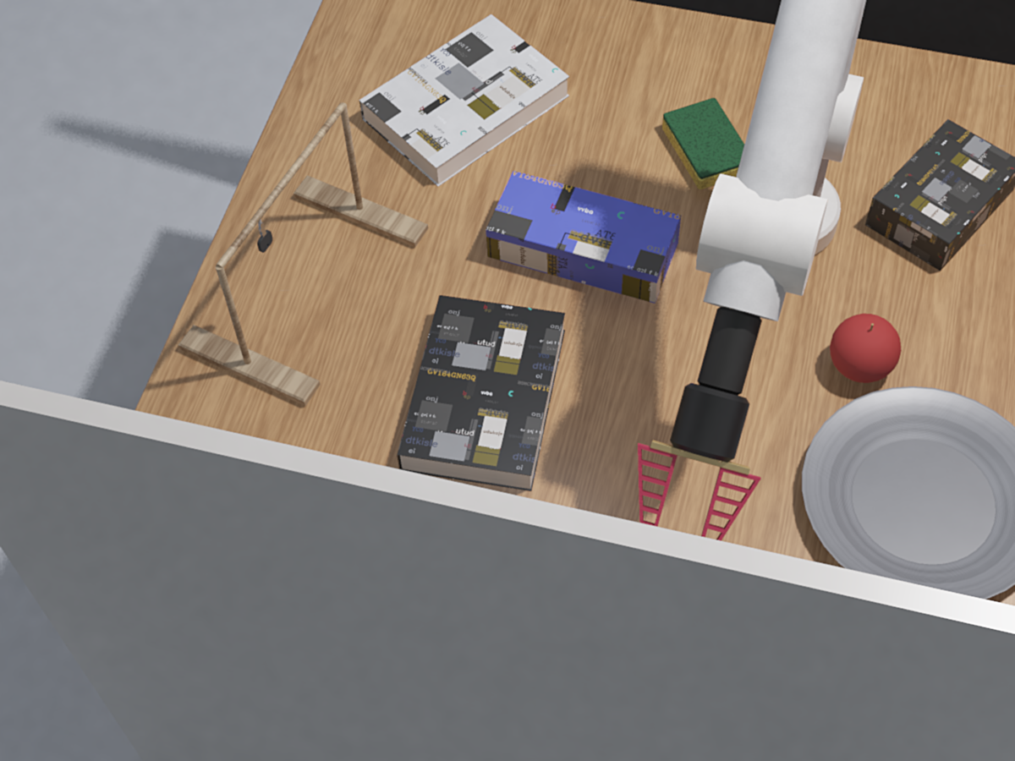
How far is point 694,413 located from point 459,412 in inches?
12.41

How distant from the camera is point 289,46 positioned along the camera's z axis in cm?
294.4

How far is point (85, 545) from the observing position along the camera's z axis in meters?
1.385

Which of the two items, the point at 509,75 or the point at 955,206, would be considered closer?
the point at 955,206

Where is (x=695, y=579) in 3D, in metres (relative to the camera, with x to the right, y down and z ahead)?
(0.135, 0.143, 1.127)

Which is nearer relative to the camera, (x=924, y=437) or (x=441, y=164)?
(x=924, y=437)

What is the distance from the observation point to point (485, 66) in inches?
73.43

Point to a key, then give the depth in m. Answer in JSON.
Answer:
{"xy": [264, 238], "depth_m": 1.588}

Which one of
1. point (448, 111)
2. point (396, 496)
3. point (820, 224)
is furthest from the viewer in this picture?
point (448, 111)

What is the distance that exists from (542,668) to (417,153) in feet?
2.294

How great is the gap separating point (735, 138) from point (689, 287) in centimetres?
20.3

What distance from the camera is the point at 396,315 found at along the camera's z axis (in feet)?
5.627

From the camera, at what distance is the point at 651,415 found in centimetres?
163.9

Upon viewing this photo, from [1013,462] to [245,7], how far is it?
1916 mm

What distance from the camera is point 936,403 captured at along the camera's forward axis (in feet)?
5.304

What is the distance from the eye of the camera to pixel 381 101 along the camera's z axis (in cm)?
183.9

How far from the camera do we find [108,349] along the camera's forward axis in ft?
8.481

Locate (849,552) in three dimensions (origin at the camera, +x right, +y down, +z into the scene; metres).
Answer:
(0.333, 0.168, 1.530)
